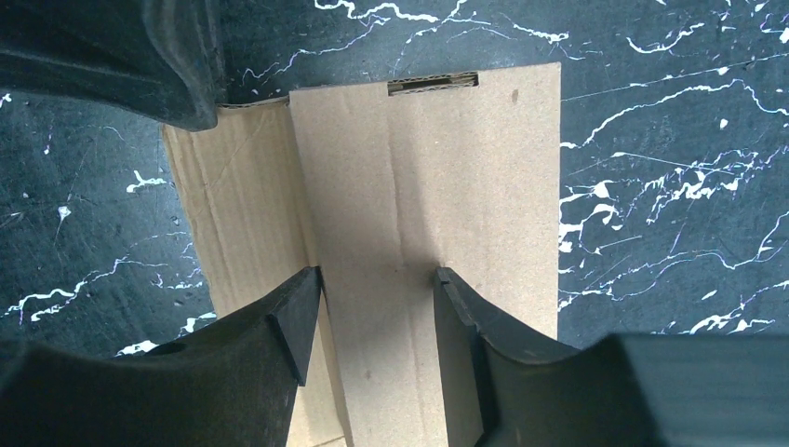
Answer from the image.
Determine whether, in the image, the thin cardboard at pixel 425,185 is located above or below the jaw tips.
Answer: above
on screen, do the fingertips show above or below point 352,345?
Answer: above
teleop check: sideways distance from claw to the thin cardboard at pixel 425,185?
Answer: 1.8 cm to the right
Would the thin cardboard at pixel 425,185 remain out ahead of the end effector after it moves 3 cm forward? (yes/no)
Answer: no
